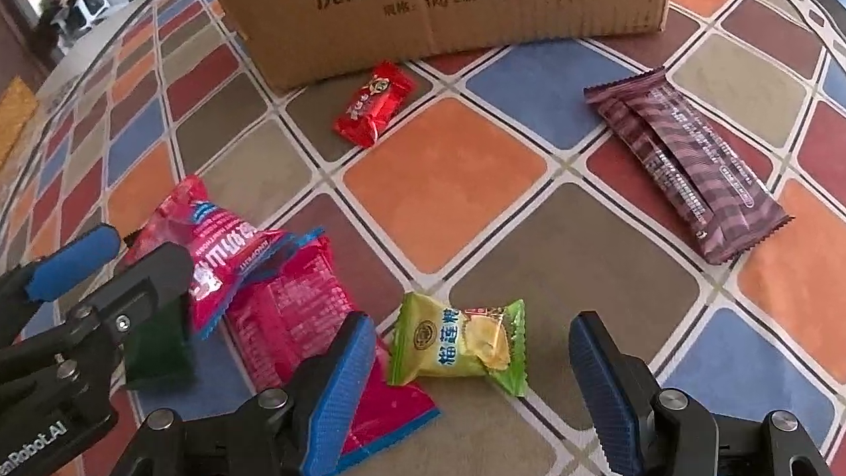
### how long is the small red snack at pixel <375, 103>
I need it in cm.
Approx. 4.1 cm

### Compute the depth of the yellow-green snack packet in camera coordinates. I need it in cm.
Approx. 11.3 cm

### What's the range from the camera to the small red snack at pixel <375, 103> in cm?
Approx. 18.0 cm

